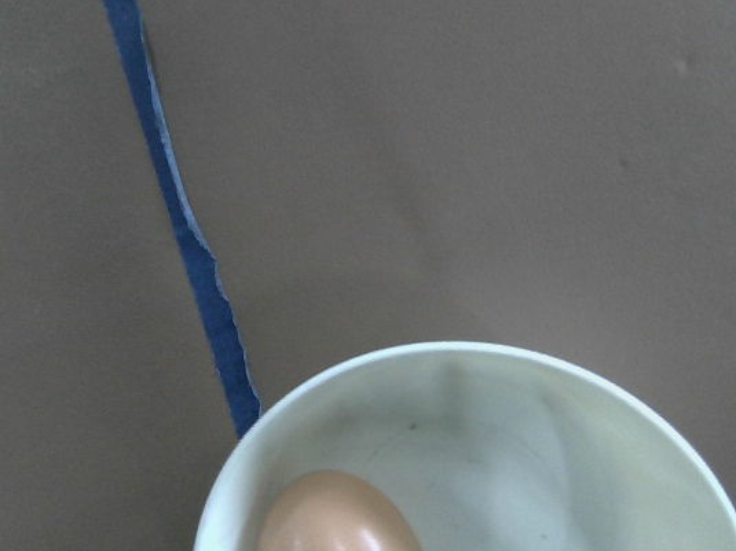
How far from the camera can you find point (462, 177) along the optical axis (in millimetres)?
179

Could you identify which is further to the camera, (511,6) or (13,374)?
(13,374)

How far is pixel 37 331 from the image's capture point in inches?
7.76

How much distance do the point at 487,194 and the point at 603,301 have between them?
0.043 meters

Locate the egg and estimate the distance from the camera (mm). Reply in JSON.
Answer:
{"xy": [341, 543], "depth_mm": 152}

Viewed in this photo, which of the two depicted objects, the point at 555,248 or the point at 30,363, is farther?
the point at 30,363

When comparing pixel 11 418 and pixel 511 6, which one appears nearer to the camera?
pixel 511 6

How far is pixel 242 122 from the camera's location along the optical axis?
0.606 ft

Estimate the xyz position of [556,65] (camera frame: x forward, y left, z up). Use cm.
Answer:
(17.4, -5.1, 5.7)

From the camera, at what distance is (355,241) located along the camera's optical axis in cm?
18.4

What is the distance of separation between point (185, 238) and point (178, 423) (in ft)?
0.186

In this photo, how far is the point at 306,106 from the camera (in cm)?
18.2

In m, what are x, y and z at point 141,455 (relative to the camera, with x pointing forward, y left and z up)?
(0.196, 0.070, -0.056)

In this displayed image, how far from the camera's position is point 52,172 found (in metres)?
0.193

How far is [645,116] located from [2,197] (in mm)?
189

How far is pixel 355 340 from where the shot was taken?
18.6 cm

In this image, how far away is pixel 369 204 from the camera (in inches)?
7.18

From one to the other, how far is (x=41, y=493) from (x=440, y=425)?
0.129 m
